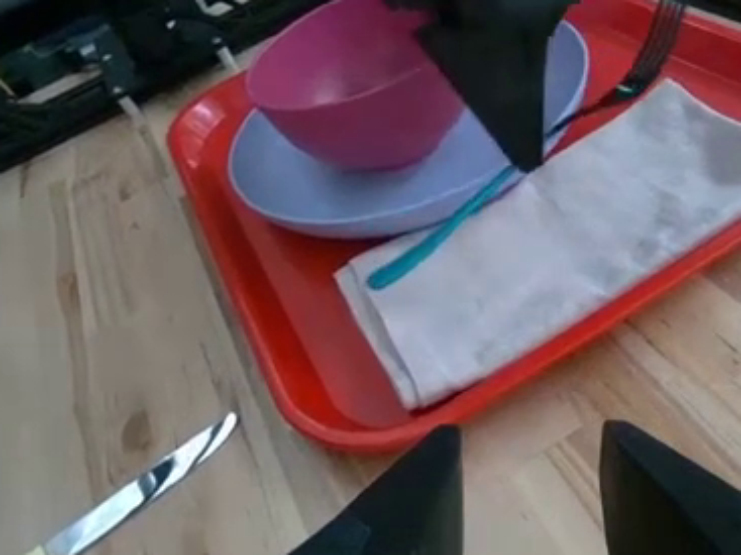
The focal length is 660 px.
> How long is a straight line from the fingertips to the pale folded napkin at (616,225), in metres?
Around 0.26 meters, I'd say.
